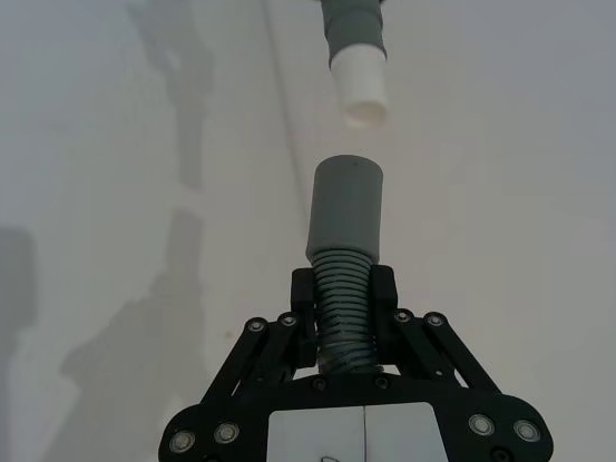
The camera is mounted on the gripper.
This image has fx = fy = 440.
Input: How far back from the lens is the socket located at (348, 204)?
Output: Around 176mm.
Input: Depth of the spot at pixel (22, 425) from the viewer?
Output: Around 186mm.
Input: Check whether the distance from the camera to the spot at pixel (443, 147) is below 700mm. Return a boolean.
Output: True
Input: If I'm looking through this camera, how far away is the spot at pixel (125, 187)?
Output: Around 265mm.
Input: in the picture how much farther away the spot at pixel (60, 197) is than the spot at pixel (457, 350)
Output: Around 96mm.
Input: Estimate the distance from the camera to the spot at pixel (466, 94).
Output: Around 427mm.
